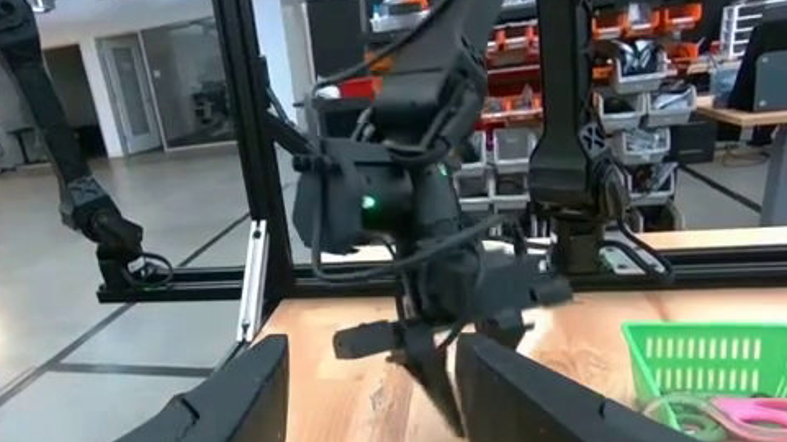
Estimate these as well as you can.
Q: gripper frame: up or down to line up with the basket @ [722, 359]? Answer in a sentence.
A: In the end effector's frame, pointing straight at the basket @ [722, 359] requires the gripper to move down.
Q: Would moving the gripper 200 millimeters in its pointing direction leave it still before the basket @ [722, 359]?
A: Yes
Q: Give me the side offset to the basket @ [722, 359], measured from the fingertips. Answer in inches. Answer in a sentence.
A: The side offset from the fingertips to the basket @ [722, 359] works out to 11.6 inches to the right.
